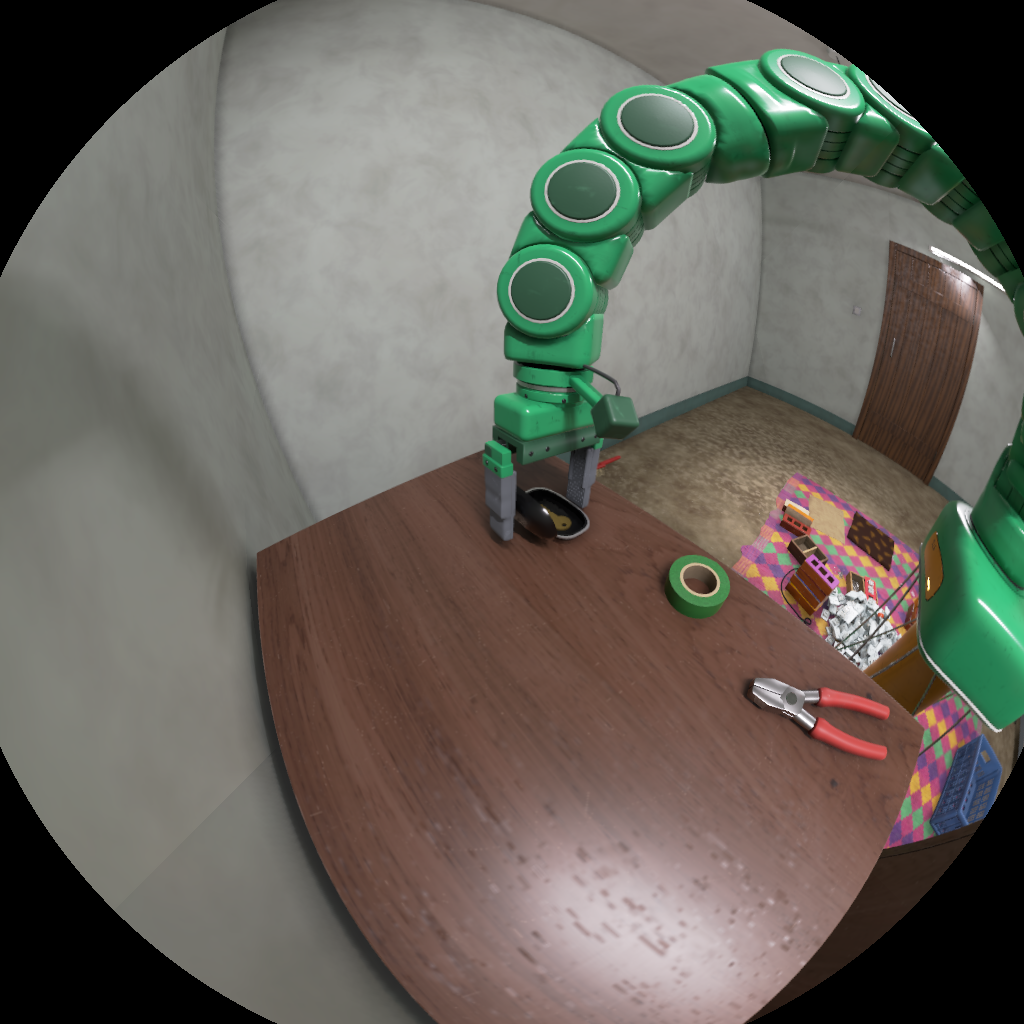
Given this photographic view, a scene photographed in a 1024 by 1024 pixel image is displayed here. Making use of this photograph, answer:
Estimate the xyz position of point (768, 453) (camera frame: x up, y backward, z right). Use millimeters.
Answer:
(417, -1914, 1826)

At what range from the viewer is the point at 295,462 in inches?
41.18

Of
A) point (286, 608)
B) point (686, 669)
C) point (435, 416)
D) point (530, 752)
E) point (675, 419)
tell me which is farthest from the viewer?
point (675, 419)

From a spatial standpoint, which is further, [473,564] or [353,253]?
[353,253]

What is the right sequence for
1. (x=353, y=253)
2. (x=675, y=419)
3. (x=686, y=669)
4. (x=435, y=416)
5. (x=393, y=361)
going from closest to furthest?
(x=686, y=669)
(x=353, y=253)
(x=393, y=361)
(x=435, y=416)
(x=675, y=419)

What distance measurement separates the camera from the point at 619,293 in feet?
4.85

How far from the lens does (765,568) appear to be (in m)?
1.19

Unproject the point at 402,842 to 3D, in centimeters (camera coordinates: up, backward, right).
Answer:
(-22.1, -14.1, -7.3)

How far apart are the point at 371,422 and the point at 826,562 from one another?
2.06 meters

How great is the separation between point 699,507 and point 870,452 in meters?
2.56

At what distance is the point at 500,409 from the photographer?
0.28 meters

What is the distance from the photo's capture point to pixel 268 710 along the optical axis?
22.8cm

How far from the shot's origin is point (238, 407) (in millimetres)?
555

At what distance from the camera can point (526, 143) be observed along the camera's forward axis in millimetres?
791

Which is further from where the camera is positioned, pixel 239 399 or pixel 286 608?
pixel 239 399

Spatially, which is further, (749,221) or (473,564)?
(749,221)

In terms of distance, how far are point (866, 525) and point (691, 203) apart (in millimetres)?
2327

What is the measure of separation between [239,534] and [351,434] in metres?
0.85

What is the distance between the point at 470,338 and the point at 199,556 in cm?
122.0

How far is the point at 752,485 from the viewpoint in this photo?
1.65 meters

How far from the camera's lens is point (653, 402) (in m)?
2.12

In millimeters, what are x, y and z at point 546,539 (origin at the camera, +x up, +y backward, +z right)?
(-29, -361, 37)

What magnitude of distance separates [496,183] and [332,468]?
128.8 centimetres
